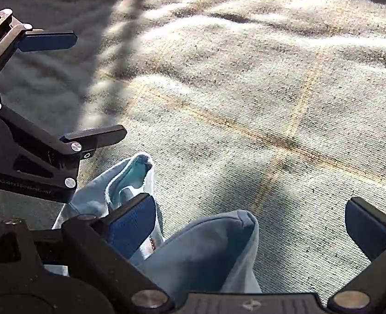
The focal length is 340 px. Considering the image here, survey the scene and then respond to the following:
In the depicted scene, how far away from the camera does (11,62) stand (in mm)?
490

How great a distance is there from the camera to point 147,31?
377 mm

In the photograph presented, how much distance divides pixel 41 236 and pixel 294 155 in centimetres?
19.9

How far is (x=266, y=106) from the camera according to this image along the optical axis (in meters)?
0.275

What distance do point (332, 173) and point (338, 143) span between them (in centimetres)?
2.5

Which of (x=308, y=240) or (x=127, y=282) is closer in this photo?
(x=127, y=282)

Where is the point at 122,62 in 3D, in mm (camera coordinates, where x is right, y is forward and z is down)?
(-82, 374, -105)

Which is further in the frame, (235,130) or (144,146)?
(144,146)

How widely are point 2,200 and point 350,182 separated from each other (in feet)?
1.242

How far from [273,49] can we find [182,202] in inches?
6.20

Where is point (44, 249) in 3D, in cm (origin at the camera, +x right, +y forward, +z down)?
(-4.5, 9.2, 2.8)

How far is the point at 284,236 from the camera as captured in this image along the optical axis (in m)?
0.230

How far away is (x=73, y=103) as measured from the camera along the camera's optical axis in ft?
1.246

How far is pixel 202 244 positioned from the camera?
16.6cm

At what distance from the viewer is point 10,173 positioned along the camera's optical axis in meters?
0.185

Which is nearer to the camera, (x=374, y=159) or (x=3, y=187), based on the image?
(x=3, y=187)

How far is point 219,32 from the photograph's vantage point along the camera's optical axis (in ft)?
1.082

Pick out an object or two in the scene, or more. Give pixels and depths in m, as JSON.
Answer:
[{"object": "grey blanket", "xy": [309, 104], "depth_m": 0.260}]
